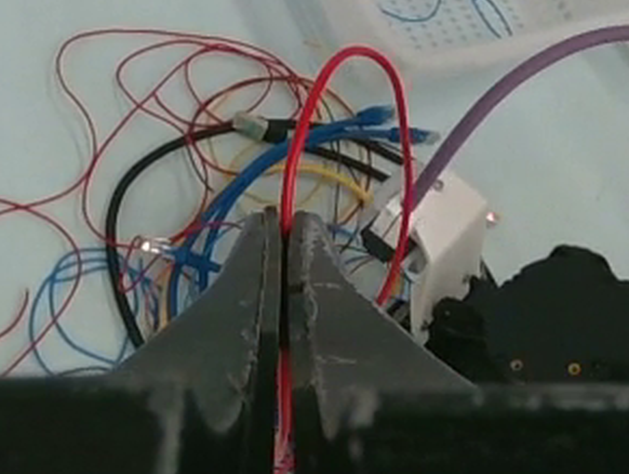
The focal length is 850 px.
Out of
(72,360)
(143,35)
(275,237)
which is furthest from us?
(143,35)

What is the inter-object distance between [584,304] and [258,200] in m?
0.29

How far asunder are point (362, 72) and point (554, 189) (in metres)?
0.18

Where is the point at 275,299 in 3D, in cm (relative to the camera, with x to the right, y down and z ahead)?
(-0.5, 0.7, 10.4)

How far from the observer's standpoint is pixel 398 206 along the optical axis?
1.306 ft

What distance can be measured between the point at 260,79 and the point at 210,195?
0.350 feet

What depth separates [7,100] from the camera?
554mm

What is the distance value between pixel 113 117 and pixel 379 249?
0.855 ft

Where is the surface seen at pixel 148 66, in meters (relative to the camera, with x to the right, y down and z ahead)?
(-0.121, -0.124, 0.599)

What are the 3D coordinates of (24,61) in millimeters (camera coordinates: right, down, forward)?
(-201, -121, 569)

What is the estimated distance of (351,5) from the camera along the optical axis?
0.56 m

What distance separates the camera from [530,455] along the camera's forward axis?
0.03m

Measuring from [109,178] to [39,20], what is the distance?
13.4 centimetres

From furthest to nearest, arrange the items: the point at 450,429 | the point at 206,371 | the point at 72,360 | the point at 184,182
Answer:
the point at 184,182 → the point at 72,360 → the point at 206,371 → the point at 450,429

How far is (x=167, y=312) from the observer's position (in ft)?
1.73

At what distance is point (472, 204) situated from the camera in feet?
1.35

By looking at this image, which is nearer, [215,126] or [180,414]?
[180,414]

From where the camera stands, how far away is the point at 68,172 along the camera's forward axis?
0.55 m

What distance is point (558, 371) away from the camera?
0.32 m

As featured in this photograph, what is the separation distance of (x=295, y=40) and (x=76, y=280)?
10.09 inches

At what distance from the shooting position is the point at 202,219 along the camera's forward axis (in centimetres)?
55.2

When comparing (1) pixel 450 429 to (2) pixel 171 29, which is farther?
(2) pixel 171 29
